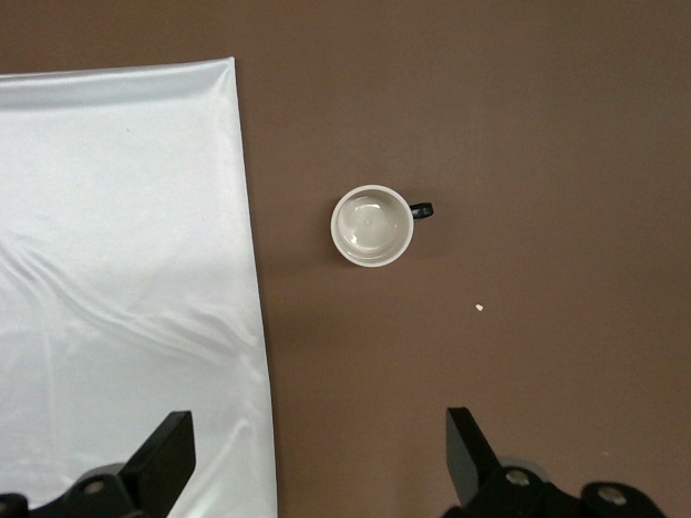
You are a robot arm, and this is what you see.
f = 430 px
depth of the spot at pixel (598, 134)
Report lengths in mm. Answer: 562 millimetres
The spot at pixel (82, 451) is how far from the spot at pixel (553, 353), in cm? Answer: 69.0 centimetres
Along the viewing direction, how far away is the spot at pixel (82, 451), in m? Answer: 0.619 metres
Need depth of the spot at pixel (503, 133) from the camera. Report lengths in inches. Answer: 22.2 inches
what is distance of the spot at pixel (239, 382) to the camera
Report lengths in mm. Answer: 605 millimetres
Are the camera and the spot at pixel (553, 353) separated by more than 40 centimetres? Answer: Yes
